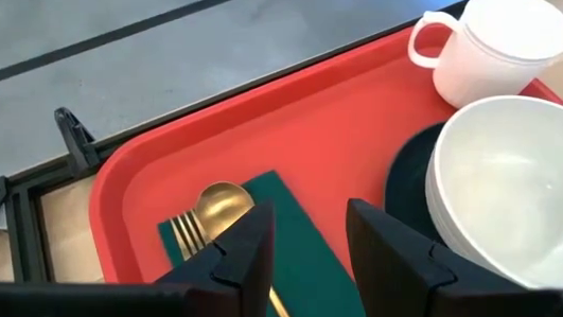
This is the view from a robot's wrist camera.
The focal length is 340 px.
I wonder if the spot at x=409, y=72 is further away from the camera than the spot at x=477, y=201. Yes.
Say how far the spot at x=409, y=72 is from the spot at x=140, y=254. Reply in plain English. In the real scene, the spot at x=409, y=72 and the spot at x=140, y=254 are separated by 13.5 inches, point to point.
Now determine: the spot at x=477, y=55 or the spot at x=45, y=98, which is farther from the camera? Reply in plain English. Between the spot at x=477, y=55 and the spot at x=45, y=98, the more distant from the lens is the spot at x=45, y=98.
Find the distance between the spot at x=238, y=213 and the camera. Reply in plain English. The distance between the lens and the spot at x=238, y=213 is 11.3 inches.
